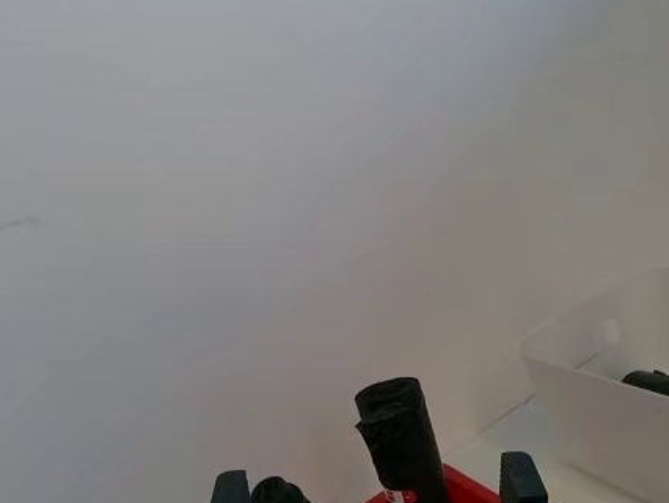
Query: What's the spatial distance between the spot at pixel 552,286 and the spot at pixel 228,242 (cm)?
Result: ~35.8 cm.
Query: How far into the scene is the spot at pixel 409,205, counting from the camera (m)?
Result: ~0.572 m.
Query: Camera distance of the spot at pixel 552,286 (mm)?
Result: ~657 mm.
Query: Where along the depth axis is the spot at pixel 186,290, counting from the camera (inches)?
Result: ~19.1 in.
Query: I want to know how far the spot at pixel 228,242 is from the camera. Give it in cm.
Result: ~49.9 cm.
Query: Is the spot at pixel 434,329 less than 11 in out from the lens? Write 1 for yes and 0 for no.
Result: 0
